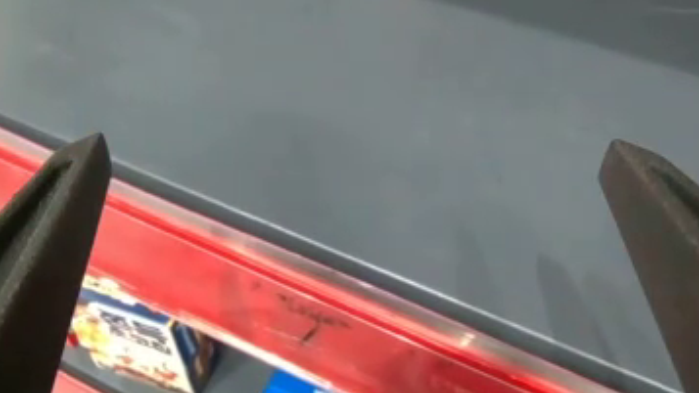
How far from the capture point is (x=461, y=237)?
20.7cm

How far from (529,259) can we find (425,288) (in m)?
0.035

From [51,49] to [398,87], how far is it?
144mm

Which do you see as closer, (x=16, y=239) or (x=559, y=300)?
(x=16, y=239)

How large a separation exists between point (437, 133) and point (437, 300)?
66mm

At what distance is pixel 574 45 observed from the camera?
26.2 centimetres

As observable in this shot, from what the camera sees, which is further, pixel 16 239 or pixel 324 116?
pixel 324 116

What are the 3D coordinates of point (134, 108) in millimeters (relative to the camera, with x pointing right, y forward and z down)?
(-82, 237, -34)

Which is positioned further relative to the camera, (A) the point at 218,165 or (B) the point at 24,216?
(A) the point at 218,165

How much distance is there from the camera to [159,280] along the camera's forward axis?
221mm

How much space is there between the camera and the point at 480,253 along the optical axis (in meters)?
0.204

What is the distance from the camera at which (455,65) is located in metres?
0.254

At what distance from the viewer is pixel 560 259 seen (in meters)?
0.203

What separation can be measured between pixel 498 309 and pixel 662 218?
0.096 metres

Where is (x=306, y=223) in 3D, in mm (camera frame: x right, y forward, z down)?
(-14, 208, 9)

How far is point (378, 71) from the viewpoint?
0.251 meters

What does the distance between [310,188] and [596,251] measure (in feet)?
0.308

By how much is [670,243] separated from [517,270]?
10.2 cm

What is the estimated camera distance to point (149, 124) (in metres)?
0.233

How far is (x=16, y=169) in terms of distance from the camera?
9.20 inches

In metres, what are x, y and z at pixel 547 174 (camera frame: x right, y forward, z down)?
(0.067, 0.222, -0.008)
